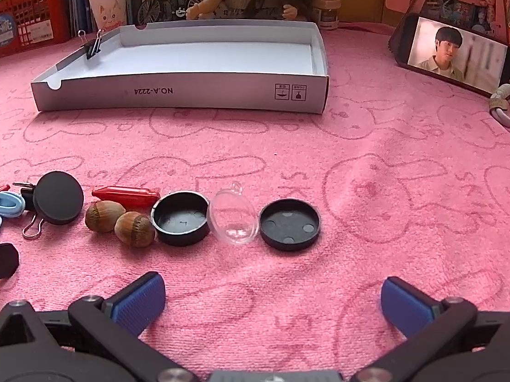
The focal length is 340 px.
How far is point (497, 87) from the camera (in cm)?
35.6
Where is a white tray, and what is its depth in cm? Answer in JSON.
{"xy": [245, 60], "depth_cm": 39.1}
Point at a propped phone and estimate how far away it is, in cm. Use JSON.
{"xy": [439, 49], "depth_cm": 38.2}
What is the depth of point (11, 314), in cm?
6.6
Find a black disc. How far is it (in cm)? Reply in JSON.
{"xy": [57, 194], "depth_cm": 17.7}
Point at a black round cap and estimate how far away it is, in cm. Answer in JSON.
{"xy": [288, 223], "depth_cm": 18.9}
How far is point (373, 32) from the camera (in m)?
0.552
